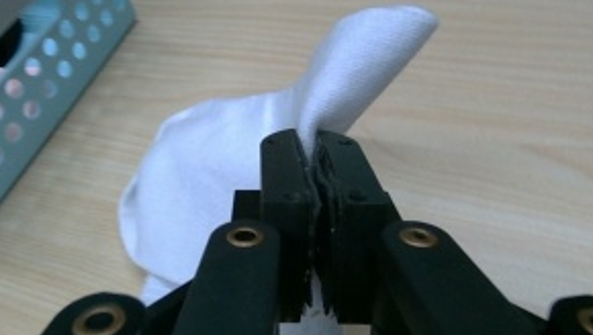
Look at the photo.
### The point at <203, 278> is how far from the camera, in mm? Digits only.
62

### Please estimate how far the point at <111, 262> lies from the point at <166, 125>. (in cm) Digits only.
6.9

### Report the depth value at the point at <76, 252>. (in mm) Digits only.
193

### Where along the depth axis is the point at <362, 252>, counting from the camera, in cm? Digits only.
7.9

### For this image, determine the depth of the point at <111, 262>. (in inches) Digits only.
7.4

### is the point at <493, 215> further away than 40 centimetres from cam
no

